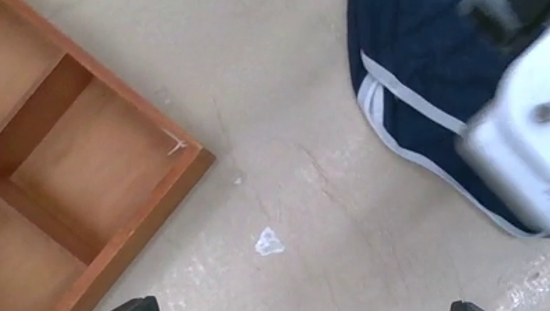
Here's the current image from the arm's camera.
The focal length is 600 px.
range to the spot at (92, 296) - 33 cm
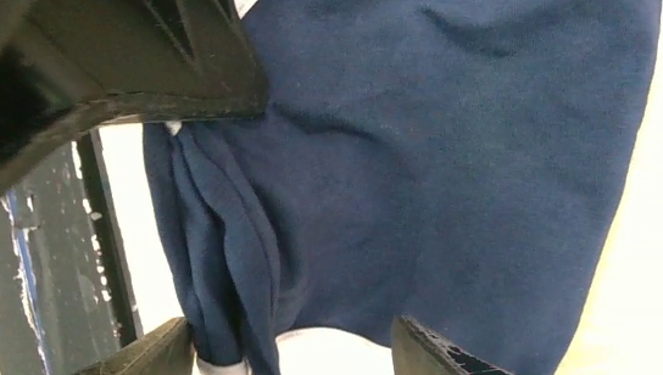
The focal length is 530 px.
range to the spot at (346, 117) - 16 cm
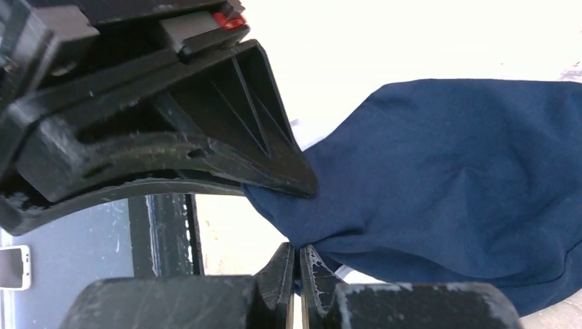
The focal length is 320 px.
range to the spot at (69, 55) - 7 cm
